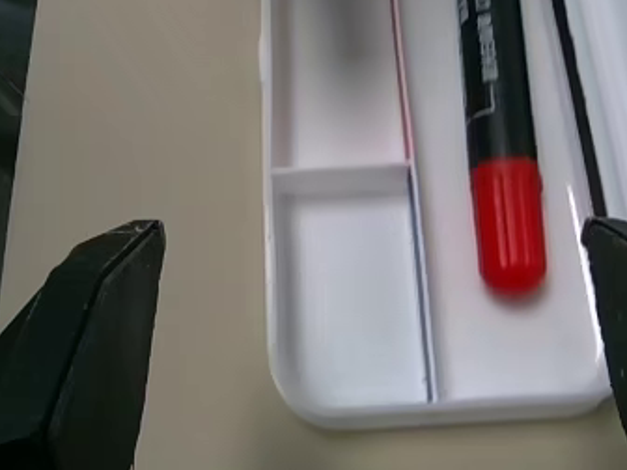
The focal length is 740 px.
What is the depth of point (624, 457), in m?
0.173
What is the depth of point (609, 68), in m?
0.195
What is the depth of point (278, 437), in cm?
17.8
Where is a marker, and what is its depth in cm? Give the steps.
Position in the image: (501, 138)
Endpoints: (466, 93), (527, 87)
Apparent size = √((527 − 466)² + (93 − 87)²) = 61 px
Real size ≈ 1.6 cm
Distance from the camera = focal length × real size / apparent size = 740 × 1.6 / 61 = 19.4 cm
